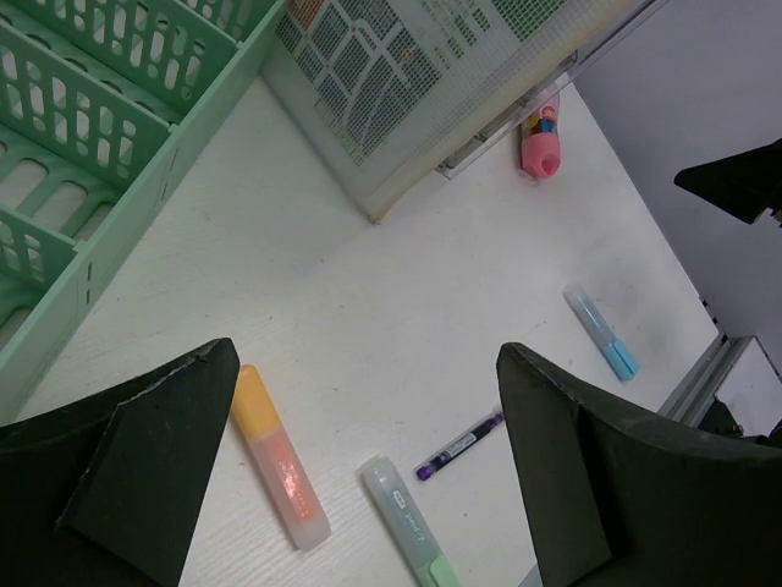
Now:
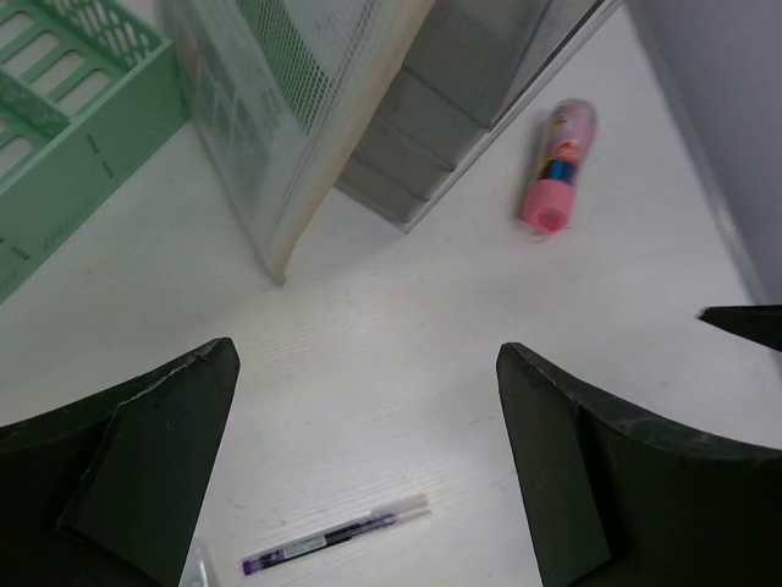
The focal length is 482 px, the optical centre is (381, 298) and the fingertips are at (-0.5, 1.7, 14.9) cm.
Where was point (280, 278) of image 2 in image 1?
[378, 219]
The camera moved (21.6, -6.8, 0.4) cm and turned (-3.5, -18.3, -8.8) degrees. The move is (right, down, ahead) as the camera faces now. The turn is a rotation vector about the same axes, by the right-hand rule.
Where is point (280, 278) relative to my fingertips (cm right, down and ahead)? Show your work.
Match in image 1: (378, 219)
Lens distortion: small
Corrected for the turn = (378, 219) rotated by (3.5, 18.3, 8.8) degrees = (553, 196)
Parallax in x = 553 - 280 = 273 px
Pixels from centre = 553 - 381 = 172 px
Depth = (focal length * move right - pixels from centre * move ahead) / parallax = (482 * 21.6 - 172 * 0.4) / 273 = (10411.2 - 68.8) / 273 = 10342.4 / 273 = 37.9 cm
Right of the camera = (x - centre x) * depth / focal length = (280 - 381) * 37.9 / 482 = -7.9 cm
Down from the camera = (y - centre y) * depth / focal length = (278 - 298) * 37.9 / 482 = -1.6 cm
From the fingertips = (right, down, depth) - fingertips = (-7.9, -1.6, 37.9) - (-0.5, 1.7, 14.9) = (-7.4, -3.3, 23.0) cm
Would closing now pinch that exact spot? no
